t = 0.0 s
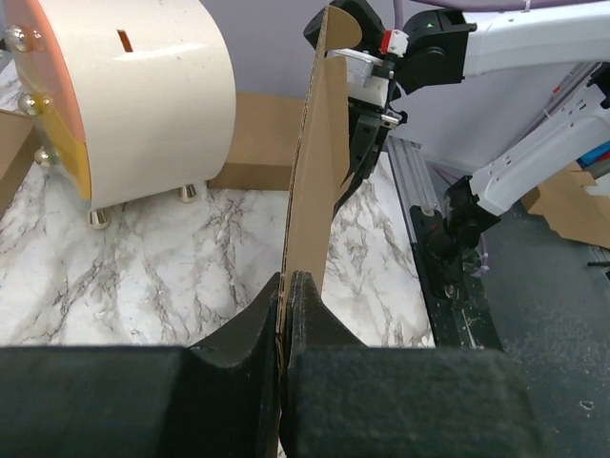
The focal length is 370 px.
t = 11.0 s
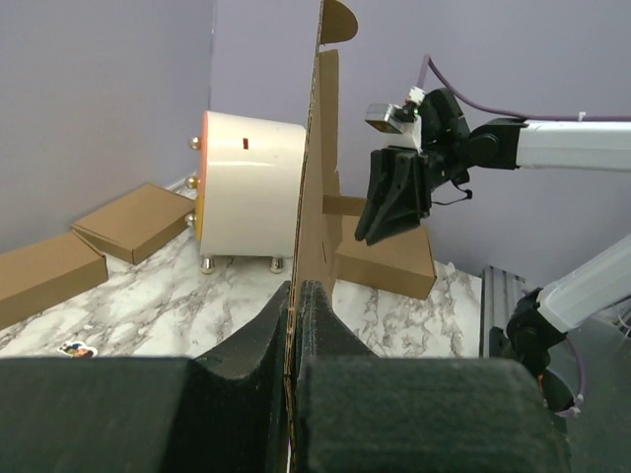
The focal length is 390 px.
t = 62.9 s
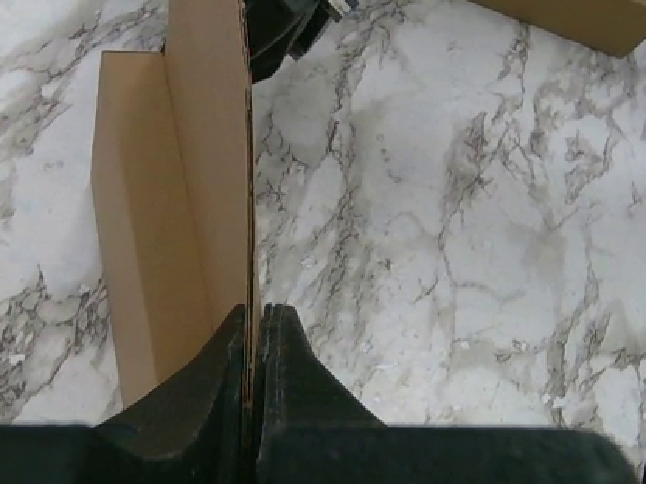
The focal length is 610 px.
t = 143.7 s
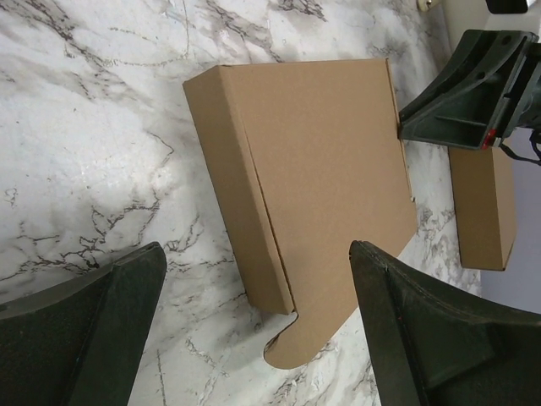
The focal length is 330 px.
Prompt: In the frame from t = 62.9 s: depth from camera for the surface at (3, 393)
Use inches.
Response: 13.3

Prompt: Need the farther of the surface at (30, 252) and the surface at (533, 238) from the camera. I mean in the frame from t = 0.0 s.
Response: surface at (533, 238)

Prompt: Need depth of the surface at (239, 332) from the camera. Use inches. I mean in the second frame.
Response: 3.7

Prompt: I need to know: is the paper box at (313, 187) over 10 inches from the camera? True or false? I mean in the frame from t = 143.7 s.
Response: False

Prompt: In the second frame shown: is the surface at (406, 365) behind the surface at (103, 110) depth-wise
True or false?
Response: False

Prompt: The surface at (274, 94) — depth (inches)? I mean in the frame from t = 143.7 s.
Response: 6.9

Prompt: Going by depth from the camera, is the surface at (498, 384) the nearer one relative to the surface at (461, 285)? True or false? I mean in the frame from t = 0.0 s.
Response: True

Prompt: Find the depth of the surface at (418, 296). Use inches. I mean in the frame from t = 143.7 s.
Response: 3.3

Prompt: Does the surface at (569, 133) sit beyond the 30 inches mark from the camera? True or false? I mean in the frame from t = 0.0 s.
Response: False

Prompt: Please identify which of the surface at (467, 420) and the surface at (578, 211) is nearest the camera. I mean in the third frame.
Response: surface at (467, 420)

